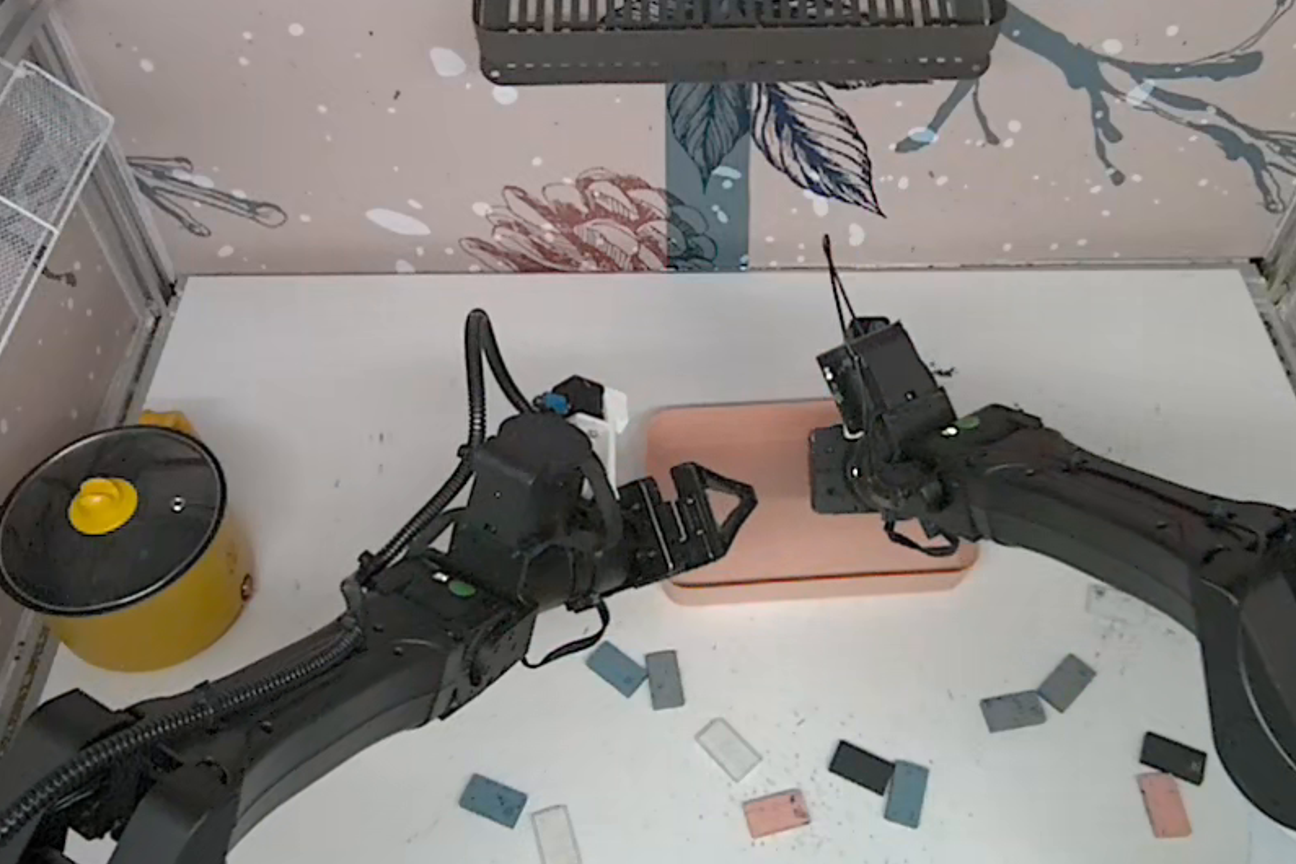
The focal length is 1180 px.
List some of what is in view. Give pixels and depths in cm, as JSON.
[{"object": "pink eraser", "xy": [783, 811], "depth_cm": 87.0}, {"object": "black eraser", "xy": [851, 763], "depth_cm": 90.1}, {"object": "white eraser", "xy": [737, 757], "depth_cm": 90.1}]
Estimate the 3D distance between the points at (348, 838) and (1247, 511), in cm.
65.6
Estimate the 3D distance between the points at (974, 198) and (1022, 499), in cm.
61.8
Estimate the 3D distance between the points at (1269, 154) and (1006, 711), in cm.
63.2
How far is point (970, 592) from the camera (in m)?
0.988
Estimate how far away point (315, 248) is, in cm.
124.8
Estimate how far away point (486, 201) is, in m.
1.215
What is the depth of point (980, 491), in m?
0.683
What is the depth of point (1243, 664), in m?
0.515
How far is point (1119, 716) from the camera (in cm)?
93.9
